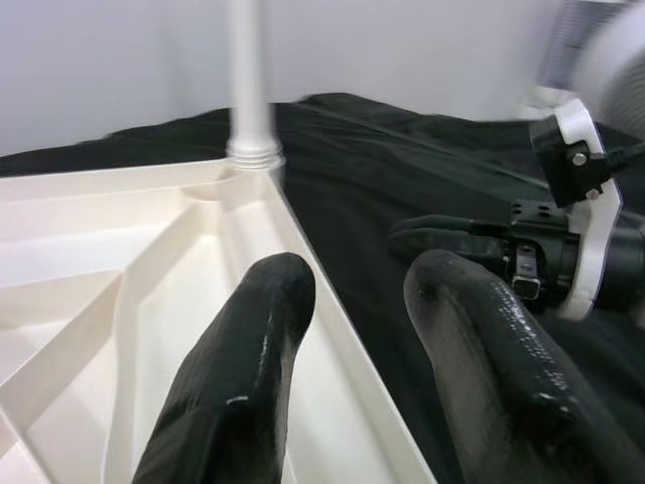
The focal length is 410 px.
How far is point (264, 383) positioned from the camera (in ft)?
0.19

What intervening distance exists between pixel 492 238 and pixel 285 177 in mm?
234

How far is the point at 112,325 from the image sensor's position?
9.48 inches

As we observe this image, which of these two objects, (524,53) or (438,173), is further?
(524,53)

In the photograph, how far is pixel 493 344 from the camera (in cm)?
6.3

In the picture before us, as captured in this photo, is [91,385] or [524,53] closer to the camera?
[91,385]

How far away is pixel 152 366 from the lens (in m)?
0.22

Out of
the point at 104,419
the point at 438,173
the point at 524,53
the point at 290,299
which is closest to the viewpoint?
the point at 290,299

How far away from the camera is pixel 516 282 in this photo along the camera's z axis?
8.84 inches

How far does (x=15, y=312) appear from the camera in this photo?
0.793ft

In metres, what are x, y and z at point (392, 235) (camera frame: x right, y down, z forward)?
(0.050, -0.003, 0.300)

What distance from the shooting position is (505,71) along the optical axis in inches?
36.93

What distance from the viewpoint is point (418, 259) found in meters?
0.10

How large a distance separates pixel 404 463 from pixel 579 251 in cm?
14.5

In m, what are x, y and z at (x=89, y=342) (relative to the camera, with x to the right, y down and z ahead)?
(-0.132, 0.058, 0.229)

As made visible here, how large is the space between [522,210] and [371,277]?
11.1 cm

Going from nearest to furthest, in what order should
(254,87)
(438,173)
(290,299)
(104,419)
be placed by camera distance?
(290,299), (104,419), (254,87), (438,173)

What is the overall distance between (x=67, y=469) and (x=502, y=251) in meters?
0.24

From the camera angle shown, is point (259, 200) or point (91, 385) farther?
point (259, 200)

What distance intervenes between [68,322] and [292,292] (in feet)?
0.69

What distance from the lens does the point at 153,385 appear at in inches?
8.41

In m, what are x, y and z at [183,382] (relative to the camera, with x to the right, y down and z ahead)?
(-0.021, 0.021, 0.061)

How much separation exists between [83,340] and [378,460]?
17.1 centimetres
